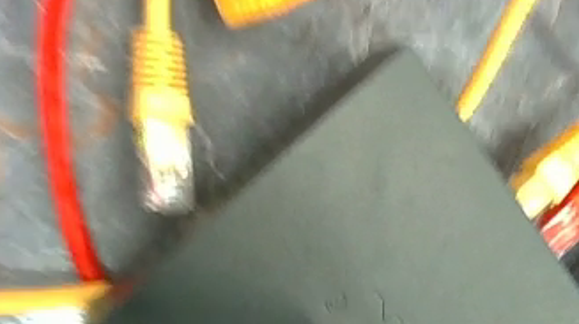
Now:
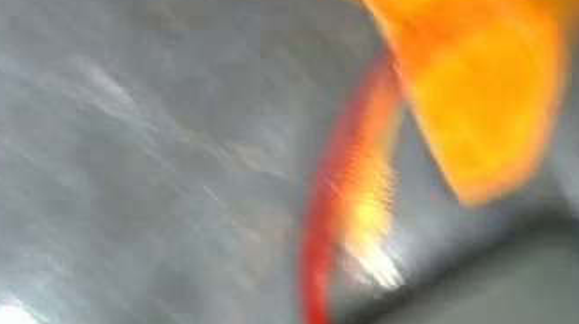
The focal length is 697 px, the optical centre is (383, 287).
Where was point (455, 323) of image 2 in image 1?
[246, 204]
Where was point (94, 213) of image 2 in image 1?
out of view
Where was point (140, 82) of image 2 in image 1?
out of view
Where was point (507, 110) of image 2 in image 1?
out of view
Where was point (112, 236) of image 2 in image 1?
out of view
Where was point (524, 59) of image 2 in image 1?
out of view
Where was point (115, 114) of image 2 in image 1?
out of view
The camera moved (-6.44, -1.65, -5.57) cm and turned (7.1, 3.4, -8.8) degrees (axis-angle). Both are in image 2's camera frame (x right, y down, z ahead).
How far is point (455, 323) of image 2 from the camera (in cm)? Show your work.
Same point in image 1: (246, 204)
Lens distortion: small
With the camera's turn undone = (246, 204) rotated by (-7.1, -3.4, 8.8) degrees = (212, 267)
Disparity in x = 212 - 455 = -243 px
Pixels from centre = 212 - 383 = -171 px
Depth = (focal length × move right - pixels from centre × move ahead) / disparity = (697 × (-6.44) - (-171) × (-5.57)) / (-243) = (-4488.68 - 952.47) / (-243) = -5441.15 / (-243) = 22.4 cm
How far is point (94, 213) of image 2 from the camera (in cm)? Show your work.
Same point in image 1: out of view, so can't triangulate
Estimated depth ≈ 20.5 cm
